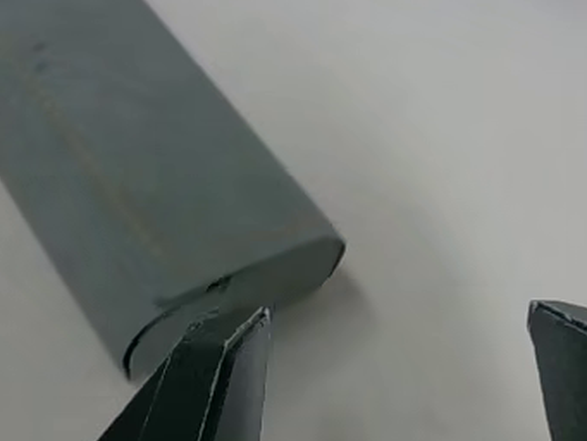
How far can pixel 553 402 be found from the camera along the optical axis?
90 mm

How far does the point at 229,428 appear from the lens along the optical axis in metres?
0.070

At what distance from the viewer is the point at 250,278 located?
97 mm

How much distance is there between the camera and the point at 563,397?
0.278ft

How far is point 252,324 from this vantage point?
3.79 inches

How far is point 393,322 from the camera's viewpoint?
0.432 ft

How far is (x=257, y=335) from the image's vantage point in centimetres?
9.7

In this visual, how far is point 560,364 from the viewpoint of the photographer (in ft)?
0.281
